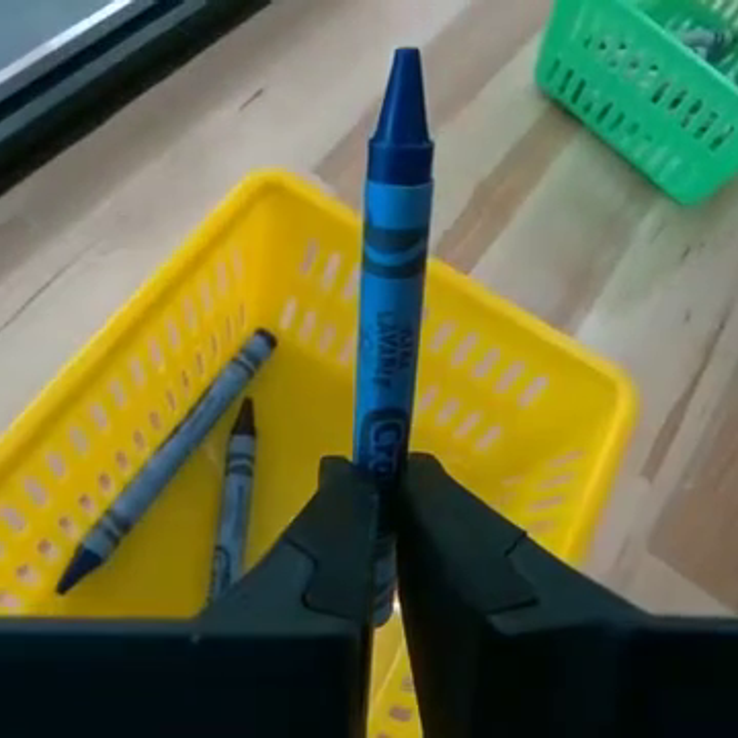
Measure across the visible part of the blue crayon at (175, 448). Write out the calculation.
Physical size ≈ 9.2 cm
Edges: (59, 594), (268, 333)
Apparent size = √((268 − 59)² + (594 − 333)²) = 334 px
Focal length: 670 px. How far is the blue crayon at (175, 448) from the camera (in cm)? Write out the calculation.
Distance from the camera = focal length × physical size ÷ apparent size = 670 × 9.2 ÷ 334 = 18.5 cm
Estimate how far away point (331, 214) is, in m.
0.169
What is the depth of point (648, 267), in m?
0.259
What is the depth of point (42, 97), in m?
0.222
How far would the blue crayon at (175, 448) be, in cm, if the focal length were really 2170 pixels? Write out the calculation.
Distance from the camera = focal length × physical size ÷ apparent size = 2170 × 9.2 ÷ 334 = 59.8 cm
